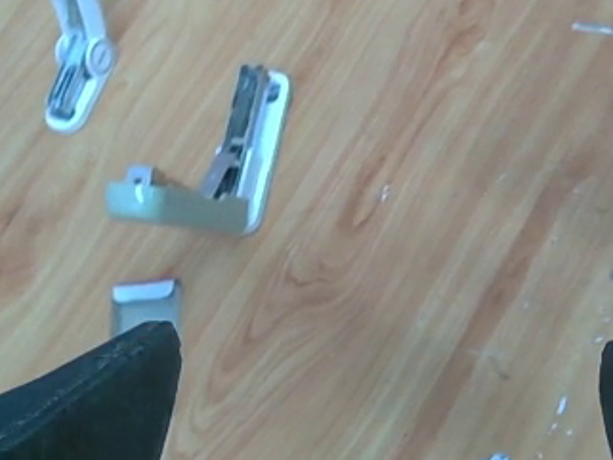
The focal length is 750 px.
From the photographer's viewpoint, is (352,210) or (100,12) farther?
(100,12)

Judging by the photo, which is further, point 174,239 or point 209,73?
point 209,73

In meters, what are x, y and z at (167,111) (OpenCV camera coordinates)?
(-0.088, -0.076, 0.495)

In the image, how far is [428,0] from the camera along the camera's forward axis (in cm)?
46.8

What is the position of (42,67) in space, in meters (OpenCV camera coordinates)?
(-0.181, -0.112, 0.542)

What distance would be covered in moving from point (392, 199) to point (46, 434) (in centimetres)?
33.8

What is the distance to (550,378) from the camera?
35.8cm

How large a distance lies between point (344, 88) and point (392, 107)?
34 mm

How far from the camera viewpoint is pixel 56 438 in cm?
10.0

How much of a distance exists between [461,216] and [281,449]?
15.7 cm

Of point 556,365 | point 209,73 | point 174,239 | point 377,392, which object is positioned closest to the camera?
point 556,365

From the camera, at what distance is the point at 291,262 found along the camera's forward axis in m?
0.427

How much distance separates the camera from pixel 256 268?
1.419 ft

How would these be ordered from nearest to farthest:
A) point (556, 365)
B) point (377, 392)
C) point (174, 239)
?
1. point (556, 365)
2. point (377, 392)
3. point (174, 239)

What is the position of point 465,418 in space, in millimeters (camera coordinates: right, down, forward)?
(79, 95, 364)

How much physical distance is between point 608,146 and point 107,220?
300 millimetres

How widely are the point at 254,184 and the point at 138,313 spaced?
100 millimetres

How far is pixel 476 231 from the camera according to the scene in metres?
0.400

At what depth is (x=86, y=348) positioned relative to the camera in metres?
0.446

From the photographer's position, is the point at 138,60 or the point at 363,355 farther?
the point at 138,60

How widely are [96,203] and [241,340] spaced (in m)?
0.140

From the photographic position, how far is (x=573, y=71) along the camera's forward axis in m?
0.419

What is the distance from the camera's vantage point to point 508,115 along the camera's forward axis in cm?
42.0
